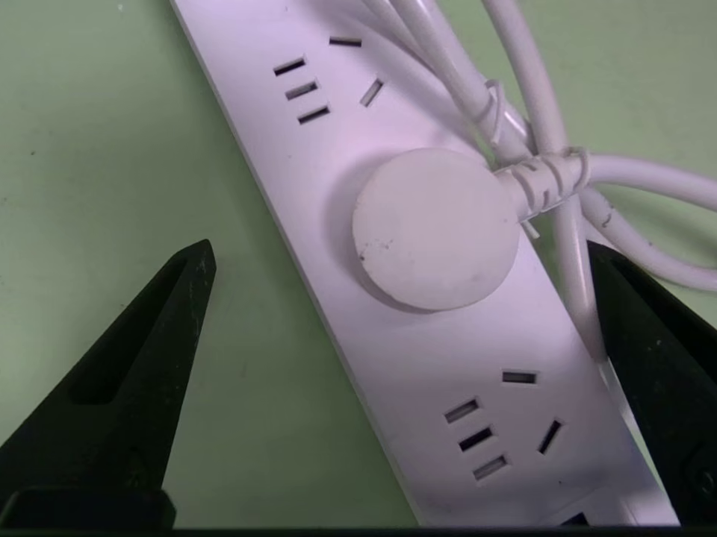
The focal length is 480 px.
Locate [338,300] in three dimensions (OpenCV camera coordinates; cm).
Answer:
(-0.4, 0.7, 11.0)

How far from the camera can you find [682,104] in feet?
0.470

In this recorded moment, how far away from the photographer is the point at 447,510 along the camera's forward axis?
0.099 m

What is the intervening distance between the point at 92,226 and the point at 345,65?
0.083 metres

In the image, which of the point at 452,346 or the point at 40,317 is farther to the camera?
the point at 40,317

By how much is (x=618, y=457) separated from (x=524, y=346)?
0.106 ft

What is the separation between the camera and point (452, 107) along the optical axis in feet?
0.365

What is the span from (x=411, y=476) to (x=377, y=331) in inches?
1.24

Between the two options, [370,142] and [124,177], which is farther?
[124,177]

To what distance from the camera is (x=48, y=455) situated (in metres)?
0.065

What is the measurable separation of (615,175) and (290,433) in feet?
0.333

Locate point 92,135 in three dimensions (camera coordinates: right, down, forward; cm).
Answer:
(-7.6, -3.8, 13.7)

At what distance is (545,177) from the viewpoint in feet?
0.335

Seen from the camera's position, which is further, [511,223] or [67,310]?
[67,310]

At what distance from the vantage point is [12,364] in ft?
0.420

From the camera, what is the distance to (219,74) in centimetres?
11.4

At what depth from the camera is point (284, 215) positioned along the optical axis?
11.2 cm
